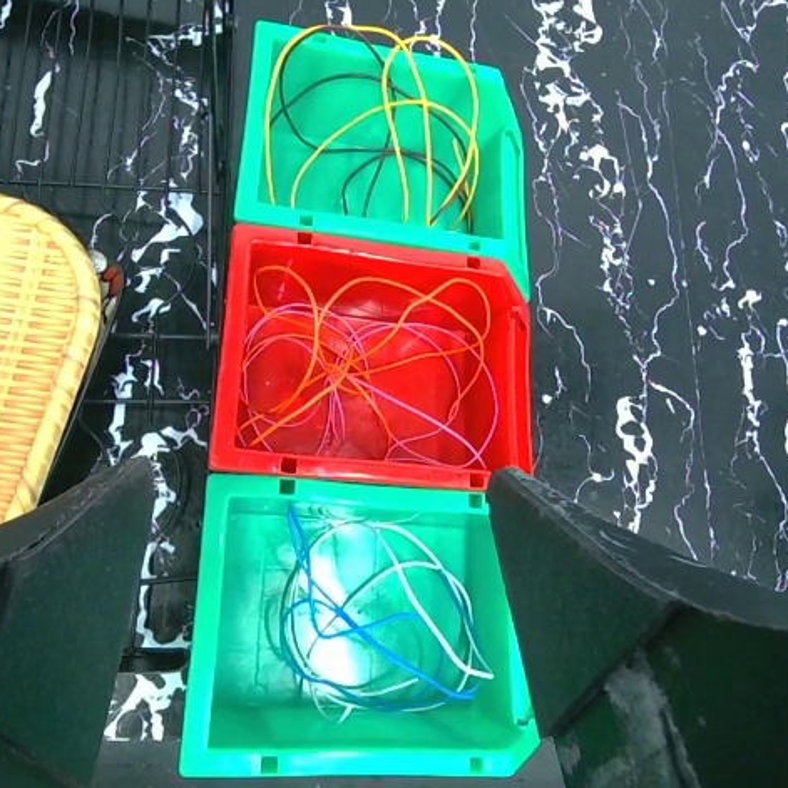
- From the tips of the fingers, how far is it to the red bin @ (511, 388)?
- 233 millimetres
